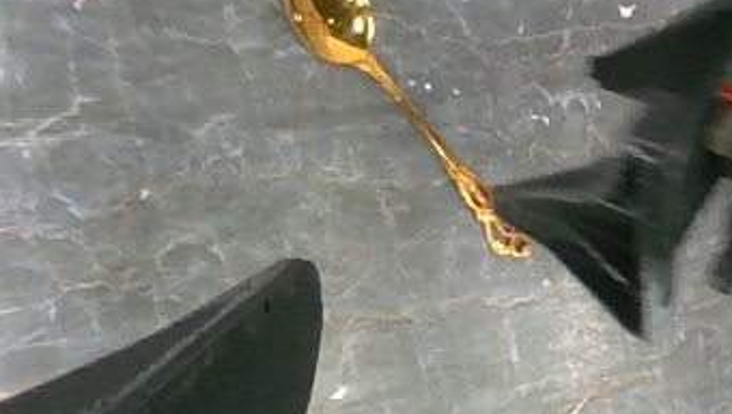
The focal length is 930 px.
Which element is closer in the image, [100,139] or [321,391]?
[100,139]

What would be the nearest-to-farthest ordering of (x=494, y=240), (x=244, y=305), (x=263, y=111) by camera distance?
(x=244, y=305) → (x=263, y=111) → (x=494, y=240)

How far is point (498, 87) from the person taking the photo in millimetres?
416

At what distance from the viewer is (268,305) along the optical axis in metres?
0.129

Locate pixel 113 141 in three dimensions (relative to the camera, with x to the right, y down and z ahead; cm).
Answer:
(-8.7, -2.4, 35.9)

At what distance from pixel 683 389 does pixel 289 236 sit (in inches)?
8.35

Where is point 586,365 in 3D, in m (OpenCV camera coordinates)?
(0.102, 0.074, 0.427)

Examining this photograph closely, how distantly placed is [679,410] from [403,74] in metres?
0.214

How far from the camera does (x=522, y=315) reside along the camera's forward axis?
416 millimetres

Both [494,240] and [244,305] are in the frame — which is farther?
[494,240]

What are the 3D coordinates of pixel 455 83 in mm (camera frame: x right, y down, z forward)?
(40, -54, 409)

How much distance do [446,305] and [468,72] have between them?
0.102 meters

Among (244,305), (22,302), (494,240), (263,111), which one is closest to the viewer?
(244,305)

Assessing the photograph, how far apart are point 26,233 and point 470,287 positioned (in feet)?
0.556

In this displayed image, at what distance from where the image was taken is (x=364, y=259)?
391 mm

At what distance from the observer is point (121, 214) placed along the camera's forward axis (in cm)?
35.9

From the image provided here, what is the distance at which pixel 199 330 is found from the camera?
0.383 ft

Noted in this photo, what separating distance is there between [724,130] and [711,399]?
26.1 cm

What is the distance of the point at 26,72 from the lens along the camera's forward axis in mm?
350

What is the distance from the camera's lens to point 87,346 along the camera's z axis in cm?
35.4

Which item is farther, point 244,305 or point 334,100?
point 334,100

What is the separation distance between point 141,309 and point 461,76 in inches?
6.28

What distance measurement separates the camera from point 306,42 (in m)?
0.383
